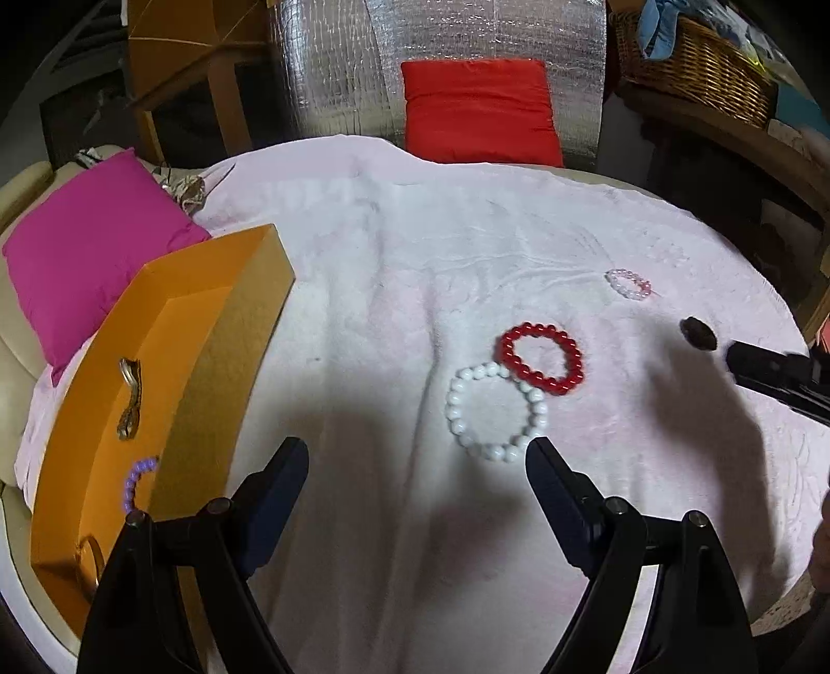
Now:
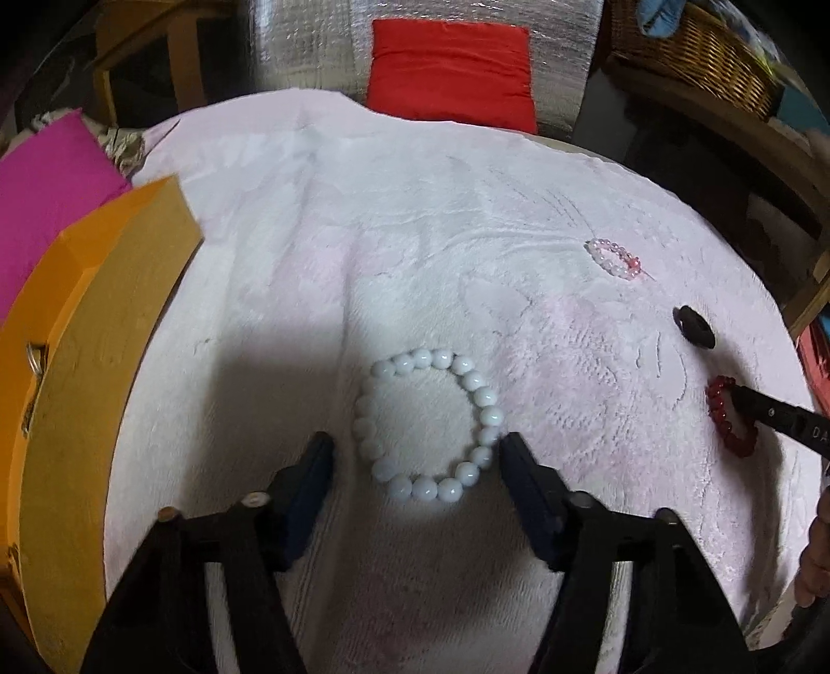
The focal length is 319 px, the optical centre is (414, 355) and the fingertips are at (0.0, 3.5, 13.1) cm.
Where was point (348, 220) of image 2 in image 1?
[420, 264]
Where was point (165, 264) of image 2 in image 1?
[272, 298]
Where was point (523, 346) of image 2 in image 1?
[560, 356]
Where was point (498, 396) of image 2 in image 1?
[544, 394]
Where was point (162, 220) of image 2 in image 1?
[268, 262]
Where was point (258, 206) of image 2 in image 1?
[336, 249]
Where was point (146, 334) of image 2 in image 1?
[260, 353]
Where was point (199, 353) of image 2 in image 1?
[312, 368]
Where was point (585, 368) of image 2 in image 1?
[606, 369]
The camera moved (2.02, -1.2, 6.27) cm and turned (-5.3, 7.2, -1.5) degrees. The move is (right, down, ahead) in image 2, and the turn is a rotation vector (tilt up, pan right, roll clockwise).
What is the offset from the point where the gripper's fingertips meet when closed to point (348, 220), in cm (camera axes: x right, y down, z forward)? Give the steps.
Same point in image 1: (420, 264)
Lens distortion: too large to triangulate
Estimated depth ≈ 21.0 cm
Right of the camera ≈ -4.7 cm
Down from the camera ≈ -9.7 cm
From the fingertips = (right, down, depth) - fingertips = (-4.7, -9.7, 21.0) - (0.0, 3.5, 13.1) = (-4.7, -13.2, 7.9) cm
Between the fingers? no
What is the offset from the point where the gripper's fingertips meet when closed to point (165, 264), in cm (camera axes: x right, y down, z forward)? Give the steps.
Same point in image 1: (272, 298)
Lens distortion: too large to triangulate
Estimated depth ≈ 16.0 cm
Right of the camera ≈ -16.8 cm
Down from the camera ≈ -6.2 cm
From the fingertips = (right, down, depth) - fingertips = (-16.8, -6.2, 16.0) - (0.0, 3.5, 13.1) = (-16.8, -9.7, 2.9) cm
Between the fingers? no
